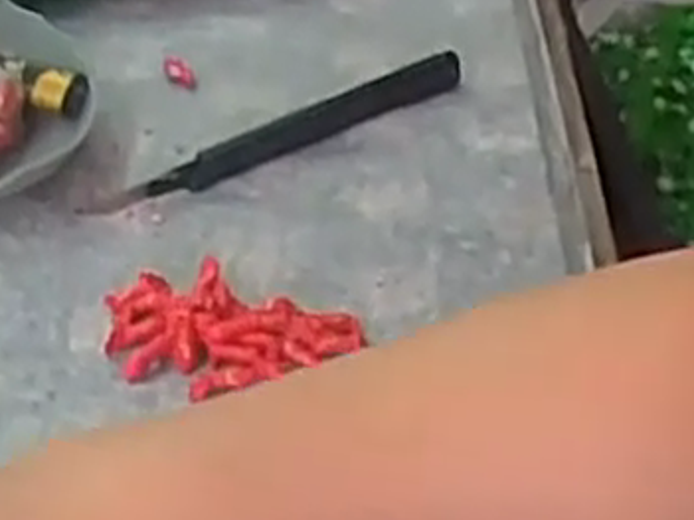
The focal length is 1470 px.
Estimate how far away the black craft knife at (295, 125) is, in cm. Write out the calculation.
Edge pixels: (91, 210), (461, 62)
True size across the line of sight ≈ 15.9 cm
Size in the image = √((461 - 91)² + (210 - 62)²) = 399 px
Depth = focal length · true size / size in the image = 1470 · 15.9 / 399 = 58.6 cm
